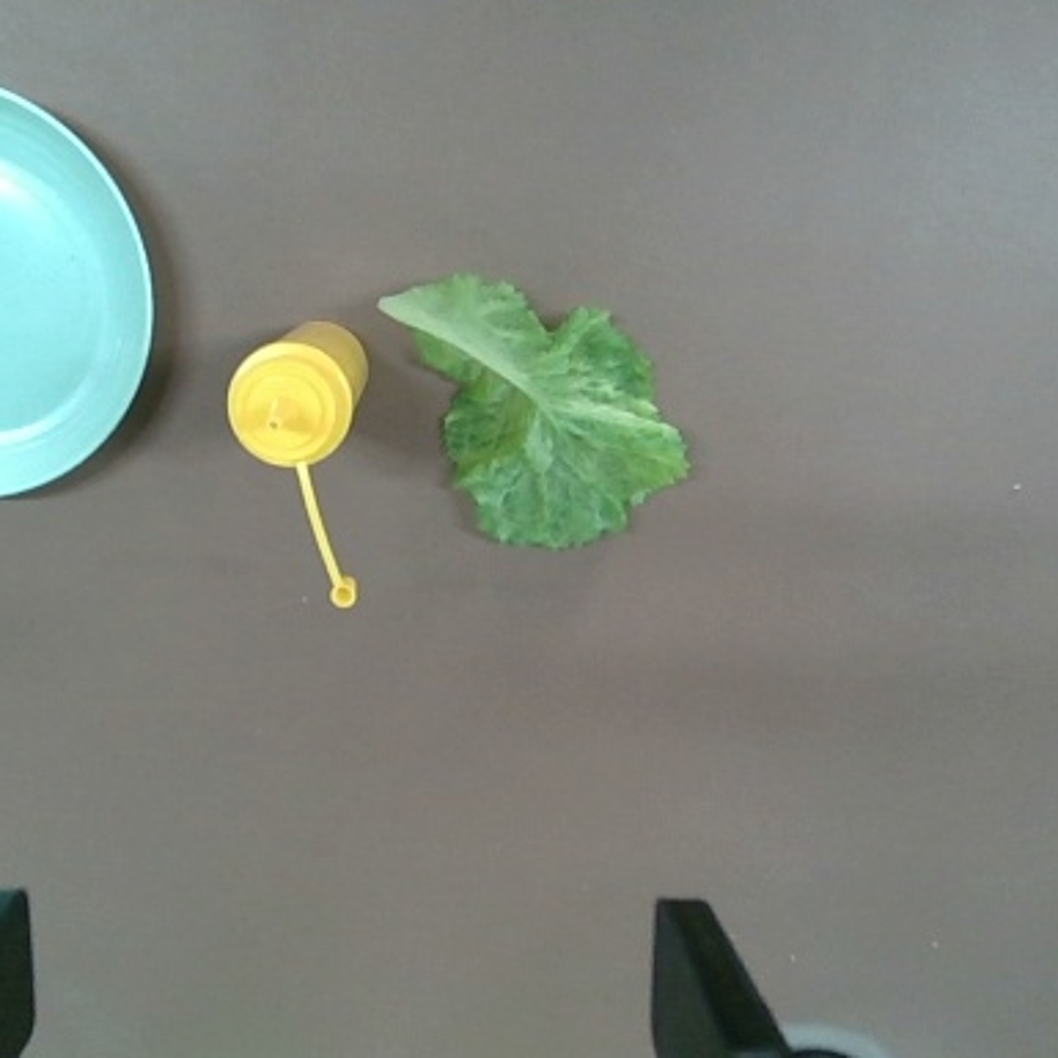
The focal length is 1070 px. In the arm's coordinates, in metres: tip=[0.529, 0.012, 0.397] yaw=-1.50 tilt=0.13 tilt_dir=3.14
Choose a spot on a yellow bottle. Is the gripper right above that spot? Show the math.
Yellow bottle: at (295, 391)
Going straight down, the gripper lands at: (399, 462)
Error right in the image ~ -0.034 m
Error up in the image ~ 0.055 m
Image right, in the arm's axes = (cos(yaw), sin(yaw)) = (cos(-1.50), sin(-1.50)) = (0.071, -0.997)
Image up, in the arm's axes = (-sin(yaw), cos(yaw)) = (0.997, 0.071)
Move = error right * image right + error up * image up = -0.034 * (0.071, -0.997) + 0.055 * (0.997, 0.071) = (0.052, 0.038) m
New position = tip + move = (0.529, 0.012) + (0.052, 0.038) = (0.581, 0.050) m
Distance to move = sqrt(0.052**2 + 0.038**2) = 0.064 m
Lined up (within 0.02 m)? 0.064 >= 0.02, so no
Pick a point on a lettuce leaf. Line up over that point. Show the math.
Lettuce leaf: at (559, 435)
Going straight down, the gripper lands at: (399, 462)
Error right in the image ~ 0.080 m
Error up in the image ~ 0.015 m
Image right, in the arm's axes = (cos(yaw), sin(yaw)) = (cos(-1.50), sin(-1.50)) = (0.071, -0.997)
Image up, in the arm's axes = (-sin(yaw), cos(yaw)) = (0.997, 0.071)
Move = error right * image right + error up * image up = 0.080 * (0.071, -0.997) + 0.015 * (0.997, 0.071) = (0.021, -0.079) m
New position = tip + move = (0.529, 0.012) + (0.021, -0.079) = (0.550, -0.067) m
Distance to move = sqrt(0.021**2 + (-0.079)**2) = 0.082 m
Lined up to begin with (within 0.02 m)? 0.082 >= 0.02, so no
